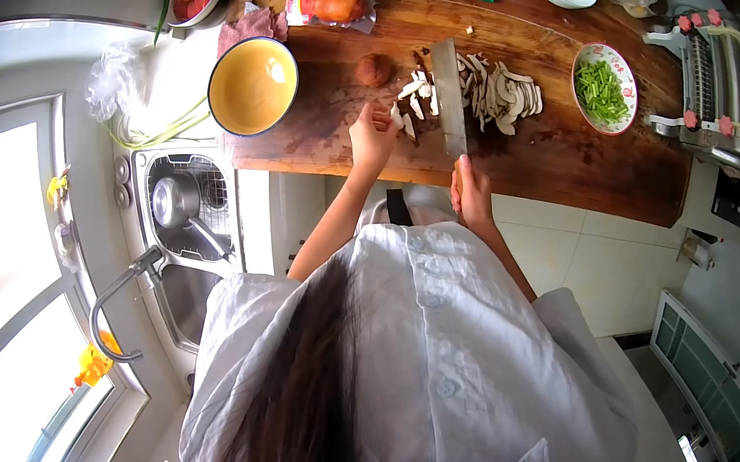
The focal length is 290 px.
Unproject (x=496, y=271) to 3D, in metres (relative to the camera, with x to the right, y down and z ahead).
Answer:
(0.115, 0.037, 0.246)

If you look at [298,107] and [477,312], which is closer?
[477,312]

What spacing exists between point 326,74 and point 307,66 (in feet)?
0.127

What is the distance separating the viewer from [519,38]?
0.397 m

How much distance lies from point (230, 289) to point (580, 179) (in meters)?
0.627

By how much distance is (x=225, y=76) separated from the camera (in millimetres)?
413

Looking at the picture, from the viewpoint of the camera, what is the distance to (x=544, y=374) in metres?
0.160

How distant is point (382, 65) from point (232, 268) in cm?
58.4

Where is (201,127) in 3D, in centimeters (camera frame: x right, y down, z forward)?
(-37.8, -23.1, 54.6)

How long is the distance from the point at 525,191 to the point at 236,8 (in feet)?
2.238

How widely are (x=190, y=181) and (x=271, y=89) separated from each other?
405 millimetres

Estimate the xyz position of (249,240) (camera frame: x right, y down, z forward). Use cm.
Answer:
(-29.0, 2.4, 66.1)

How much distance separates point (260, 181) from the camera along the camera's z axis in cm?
60.3

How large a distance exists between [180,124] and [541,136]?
773 millimetres

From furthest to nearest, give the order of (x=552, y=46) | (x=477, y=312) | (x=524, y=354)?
(x=552, y=46) > (x=477, y=312) > (x=524, y=354)

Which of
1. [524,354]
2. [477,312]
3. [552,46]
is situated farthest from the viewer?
[552,46]

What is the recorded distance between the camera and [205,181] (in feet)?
2.378

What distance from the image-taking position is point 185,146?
578mm

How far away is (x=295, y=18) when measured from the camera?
0.414 metres

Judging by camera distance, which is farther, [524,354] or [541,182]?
[541,182]

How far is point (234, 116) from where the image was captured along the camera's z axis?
0.452 m

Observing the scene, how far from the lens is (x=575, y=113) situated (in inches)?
17.05
